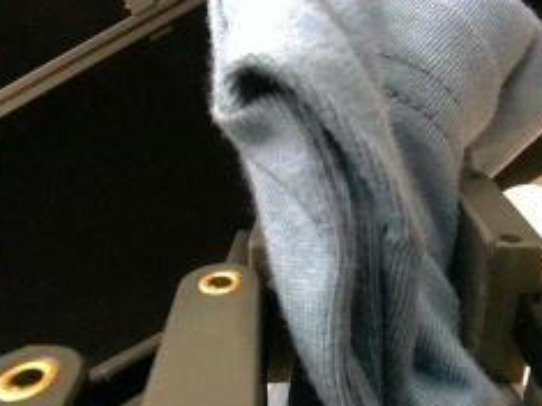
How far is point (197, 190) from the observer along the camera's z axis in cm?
110.5

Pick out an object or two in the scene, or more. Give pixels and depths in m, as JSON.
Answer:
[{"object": "fabric", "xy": [379, 192], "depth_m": 0.068}]

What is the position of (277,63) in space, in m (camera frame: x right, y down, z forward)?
(0.001, -0.018, 0.065)

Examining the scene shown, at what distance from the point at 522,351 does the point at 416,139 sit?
0.123 ft

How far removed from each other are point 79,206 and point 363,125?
1114 millimetres

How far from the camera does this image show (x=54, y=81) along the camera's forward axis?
92.7cm

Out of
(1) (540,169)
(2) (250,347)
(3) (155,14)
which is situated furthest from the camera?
(1) (540,169)

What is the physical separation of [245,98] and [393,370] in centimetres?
4.6

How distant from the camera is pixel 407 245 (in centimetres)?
7.0

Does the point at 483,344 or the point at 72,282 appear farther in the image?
the point at 72,282

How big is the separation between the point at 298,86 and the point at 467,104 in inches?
1.39

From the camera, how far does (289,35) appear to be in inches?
2.65

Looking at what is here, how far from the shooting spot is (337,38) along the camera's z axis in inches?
2.72

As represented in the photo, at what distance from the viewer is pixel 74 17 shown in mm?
931

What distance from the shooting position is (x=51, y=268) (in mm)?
1159

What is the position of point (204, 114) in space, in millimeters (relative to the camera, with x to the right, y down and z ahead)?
(-133, -181, 1034)

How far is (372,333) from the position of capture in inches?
2.89

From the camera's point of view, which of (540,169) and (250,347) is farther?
(540,169)
